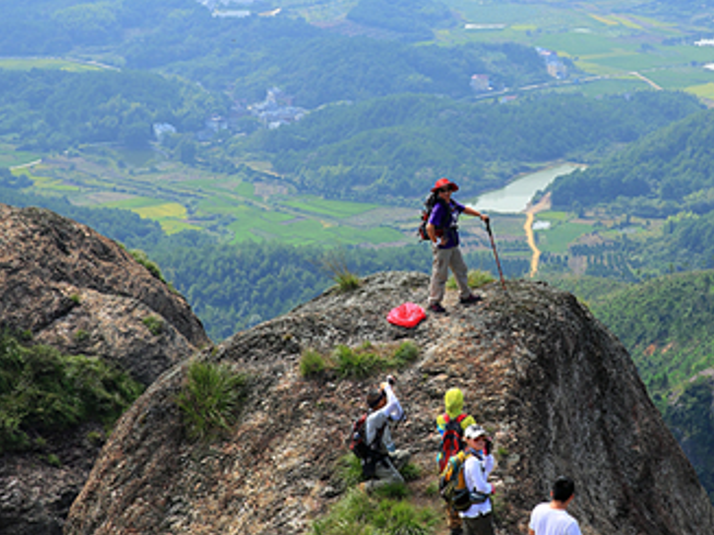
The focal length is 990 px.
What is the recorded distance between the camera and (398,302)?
26.9 m

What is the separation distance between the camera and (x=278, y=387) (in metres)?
24.1

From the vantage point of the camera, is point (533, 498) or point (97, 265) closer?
point (533, 498)

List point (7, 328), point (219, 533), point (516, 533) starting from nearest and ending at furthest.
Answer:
1. point (516, 533)
2. point (219, 533)
3. point (7, 328)

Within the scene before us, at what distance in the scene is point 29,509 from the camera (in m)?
28.8

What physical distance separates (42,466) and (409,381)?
43.0ft

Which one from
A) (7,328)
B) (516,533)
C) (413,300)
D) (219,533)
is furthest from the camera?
(7,328)

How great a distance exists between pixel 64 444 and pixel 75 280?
8.39 metres

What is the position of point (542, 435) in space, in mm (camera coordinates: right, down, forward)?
(3893, 3521, 20597)

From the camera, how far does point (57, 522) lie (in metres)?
28.9

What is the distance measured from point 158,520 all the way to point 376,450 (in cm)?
624

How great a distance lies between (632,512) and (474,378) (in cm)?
471

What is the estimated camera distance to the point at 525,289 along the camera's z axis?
25.7 m

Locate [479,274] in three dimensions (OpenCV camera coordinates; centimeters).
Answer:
(340, 19, 2723)

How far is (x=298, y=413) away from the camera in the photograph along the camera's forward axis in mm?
23055

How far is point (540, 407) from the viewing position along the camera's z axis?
70.0 ft

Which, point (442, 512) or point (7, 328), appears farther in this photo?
point (7, 328)

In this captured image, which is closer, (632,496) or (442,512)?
(442,512)

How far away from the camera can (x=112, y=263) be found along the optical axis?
40.6 metres

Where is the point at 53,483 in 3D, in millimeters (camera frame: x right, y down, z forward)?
(-8632, 6172, 29753)

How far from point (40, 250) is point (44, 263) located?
0.74 m

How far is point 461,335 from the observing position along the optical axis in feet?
77.5

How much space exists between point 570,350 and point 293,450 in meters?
7.25
